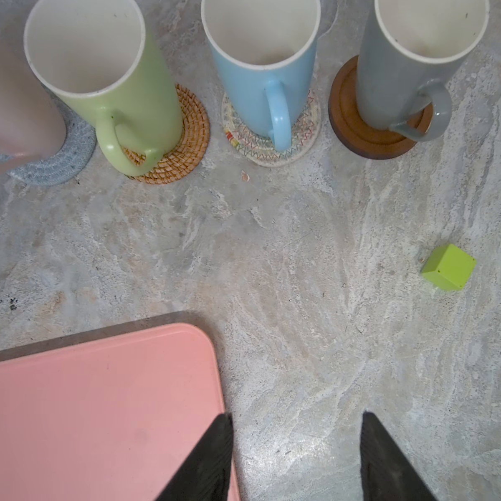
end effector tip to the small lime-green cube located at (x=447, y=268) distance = 22 cm.
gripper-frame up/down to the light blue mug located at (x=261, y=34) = Up: 15 cm.
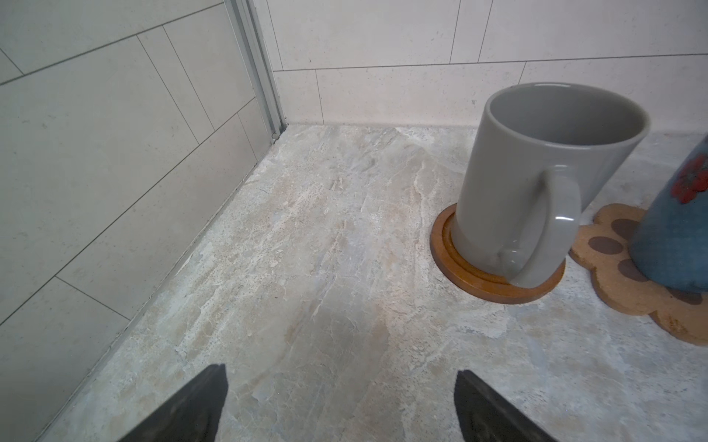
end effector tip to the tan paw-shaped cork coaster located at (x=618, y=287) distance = 24 cm.
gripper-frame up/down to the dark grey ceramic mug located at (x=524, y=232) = Up: 1 cm.
